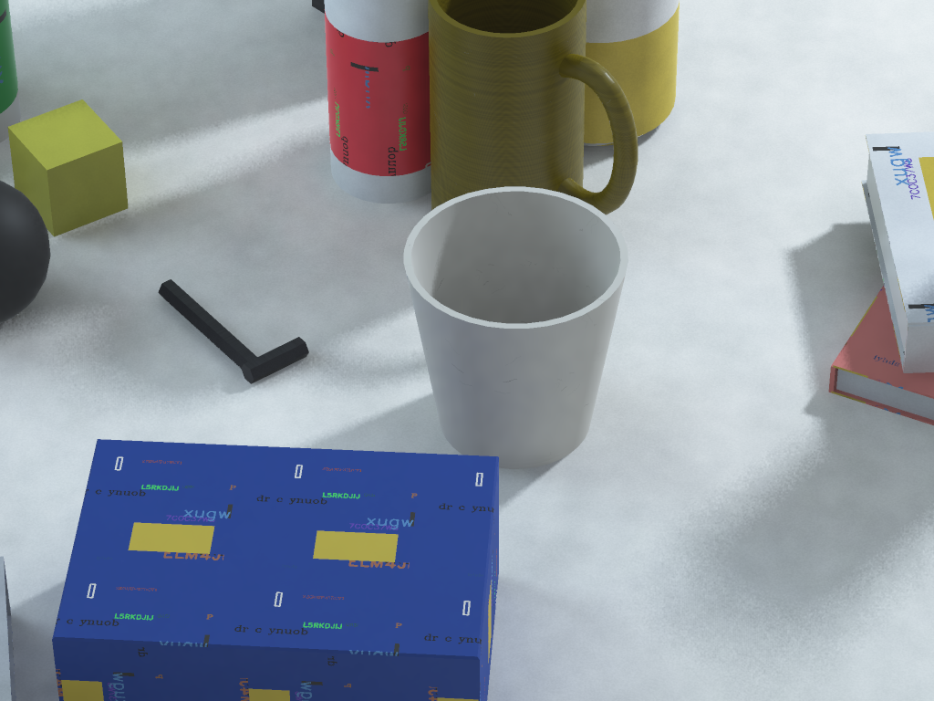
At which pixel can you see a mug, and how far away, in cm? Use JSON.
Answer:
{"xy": [519, 100], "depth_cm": 141.3}

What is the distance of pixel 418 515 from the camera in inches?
49.45

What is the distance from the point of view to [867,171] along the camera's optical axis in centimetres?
147.3

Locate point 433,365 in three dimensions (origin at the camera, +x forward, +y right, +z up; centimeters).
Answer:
(134.6, -1.3, -0.6)

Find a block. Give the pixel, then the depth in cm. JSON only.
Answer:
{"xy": [68, 166], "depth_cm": 146.0}

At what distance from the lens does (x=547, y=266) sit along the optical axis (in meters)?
1.38

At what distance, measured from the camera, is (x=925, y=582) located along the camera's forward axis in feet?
4.32

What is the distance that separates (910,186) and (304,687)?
1.231 feet

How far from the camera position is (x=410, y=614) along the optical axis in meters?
1.22

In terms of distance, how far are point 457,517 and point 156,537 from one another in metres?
0.11

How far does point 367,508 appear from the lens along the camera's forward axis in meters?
1.26

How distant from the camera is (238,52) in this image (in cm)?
157.9

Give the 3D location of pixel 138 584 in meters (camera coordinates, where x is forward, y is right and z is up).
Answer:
(1.230, -0.117, -0.083)

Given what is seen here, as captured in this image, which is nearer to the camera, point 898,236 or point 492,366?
point 492,366

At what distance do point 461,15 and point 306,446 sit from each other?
0.20m

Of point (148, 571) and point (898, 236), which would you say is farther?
point (898, 236)

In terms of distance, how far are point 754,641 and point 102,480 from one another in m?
0.25

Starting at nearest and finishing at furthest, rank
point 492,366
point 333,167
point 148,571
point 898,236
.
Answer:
1. point 148,571
2. point 492,366
3. point 898,236
4. point 333,167

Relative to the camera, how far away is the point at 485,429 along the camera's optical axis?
1351 millimetres
